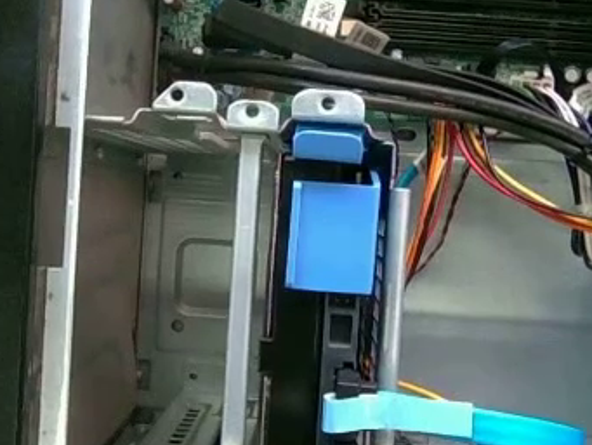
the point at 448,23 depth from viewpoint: 29.6 centimeters
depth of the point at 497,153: 31.7 centimeters
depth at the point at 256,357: 17.2 centimeters
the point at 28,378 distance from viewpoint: 15.3 centimeters
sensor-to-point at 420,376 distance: 32.3 centimeters
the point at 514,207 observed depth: 32.1 centimeters
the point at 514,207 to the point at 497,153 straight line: 2.7 centimeters
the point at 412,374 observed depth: 32.3 centimeters
